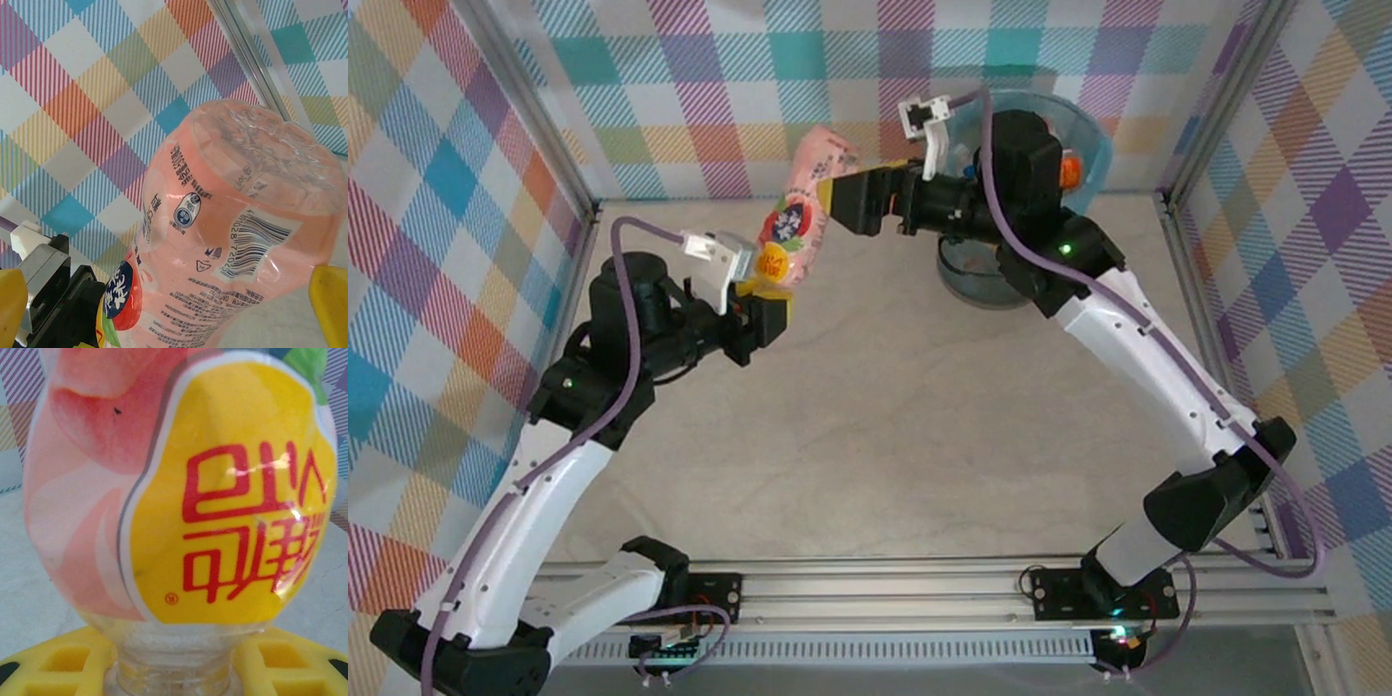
Distance of the bottle located at x=246, y=217 from the lens? No need to be exact.
Answer: 93 mm.
Where does the bottle located at x=246, y=217 sit laterally compared with the fingertips? No need to be exact.
Answer: Right by 26 mm.
